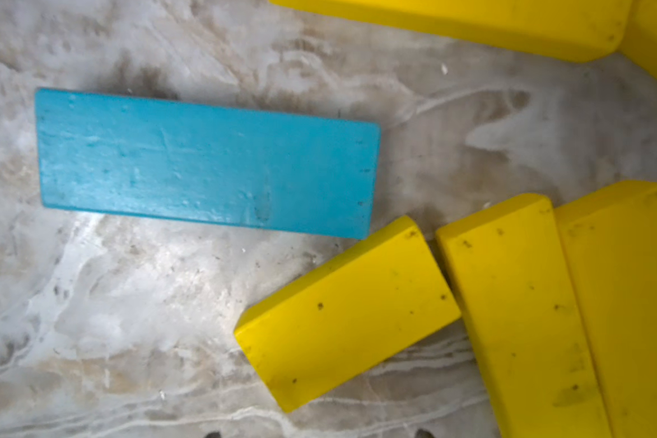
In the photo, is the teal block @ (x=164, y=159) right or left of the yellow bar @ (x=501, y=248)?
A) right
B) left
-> B)
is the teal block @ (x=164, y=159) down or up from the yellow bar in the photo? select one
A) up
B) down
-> A)
